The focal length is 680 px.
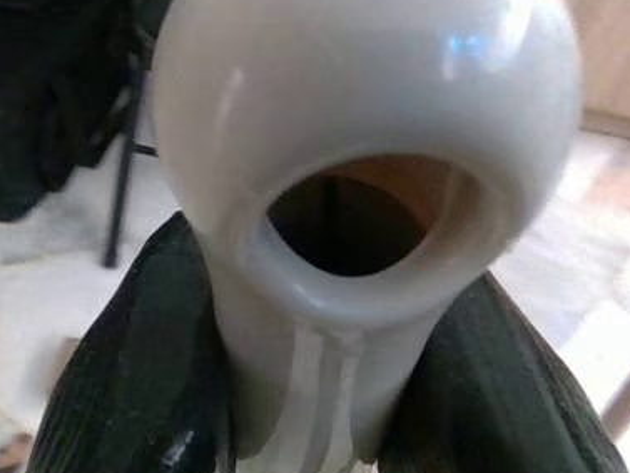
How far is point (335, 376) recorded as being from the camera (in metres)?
0.07

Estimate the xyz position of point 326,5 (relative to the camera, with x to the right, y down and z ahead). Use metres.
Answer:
(0.001, -0.022, 0.063)

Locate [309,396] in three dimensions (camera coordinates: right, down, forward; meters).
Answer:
(-0.001, 0.016, 0.069)

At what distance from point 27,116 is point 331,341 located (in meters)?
0.91

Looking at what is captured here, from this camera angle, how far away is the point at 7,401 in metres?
0.83

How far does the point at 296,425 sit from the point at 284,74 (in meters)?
0.04

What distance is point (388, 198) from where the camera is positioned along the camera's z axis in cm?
6.4

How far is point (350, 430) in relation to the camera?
0.244 feet

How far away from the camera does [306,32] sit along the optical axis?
6.4 centimetres

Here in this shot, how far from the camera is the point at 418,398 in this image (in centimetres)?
7.3

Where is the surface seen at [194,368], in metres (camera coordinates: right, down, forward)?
(-0.012, 0.012, 0.065)

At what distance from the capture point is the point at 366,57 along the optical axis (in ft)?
0.21

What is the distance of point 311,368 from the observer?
0.07m

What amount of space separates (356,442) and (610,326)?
111.0 centimetres

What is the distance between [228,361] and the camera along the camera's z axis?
0.224 ft

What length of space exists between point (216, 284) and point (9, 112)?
0.87 m
